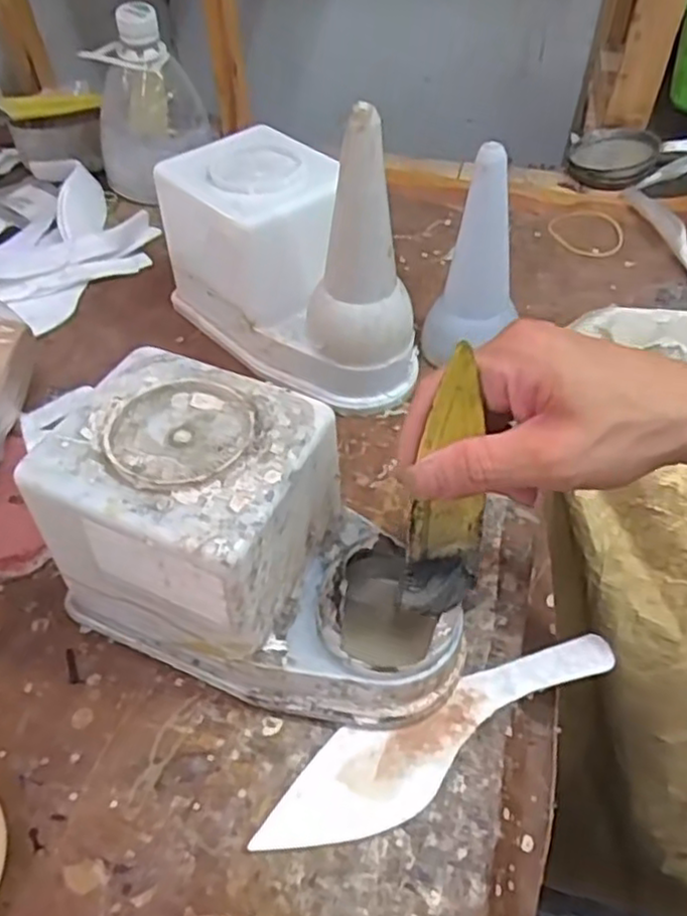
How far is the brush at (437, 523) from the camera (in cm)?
30.4
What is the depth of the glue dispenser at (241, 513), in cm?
34.5
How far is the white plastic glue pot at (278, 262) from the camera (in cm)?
48.2
